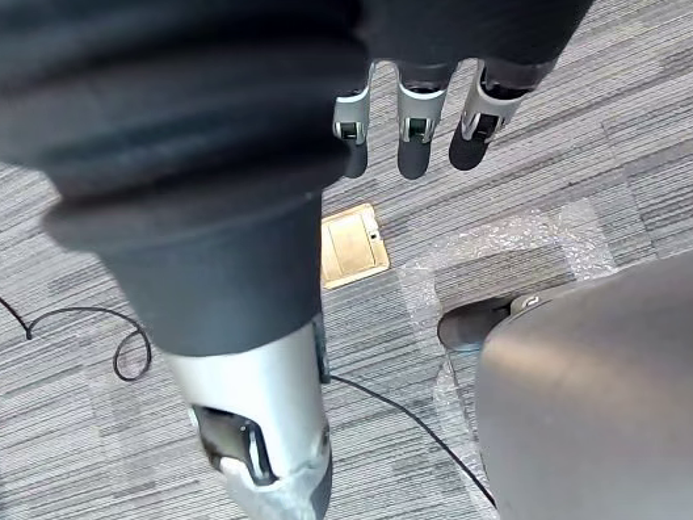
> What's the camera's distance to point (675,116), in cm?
around 52.9 cm
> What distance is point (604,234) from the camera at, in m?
around 0.532 m
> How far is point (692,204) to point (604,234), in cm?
around 11.2 cm
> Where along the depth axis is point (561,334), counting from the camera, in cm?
around 13.1 cm
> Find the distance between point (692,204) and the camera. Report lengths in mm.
around 509 mm
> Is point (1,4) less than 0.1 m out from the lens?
yes
